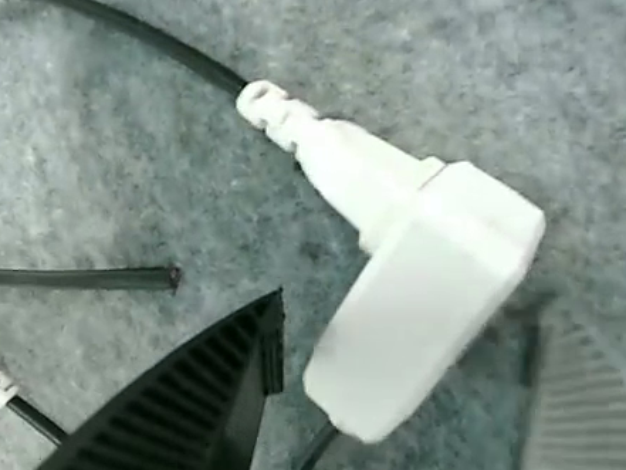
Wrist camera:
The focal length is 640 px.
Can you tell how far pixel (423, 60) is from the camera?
Its depth is about 4.8in.
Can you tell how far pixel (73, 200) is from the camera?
Its depth is about 7.4in.
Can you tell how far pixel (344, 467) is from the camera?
Its depth is about 6.6in.
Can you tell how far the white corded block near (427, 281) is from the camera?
Its depth is about 4.1in.
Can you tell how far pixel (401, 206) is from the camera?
Its depth is about 4.2in.
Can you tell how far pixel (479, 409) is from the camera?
Its depth is about 5.6in.
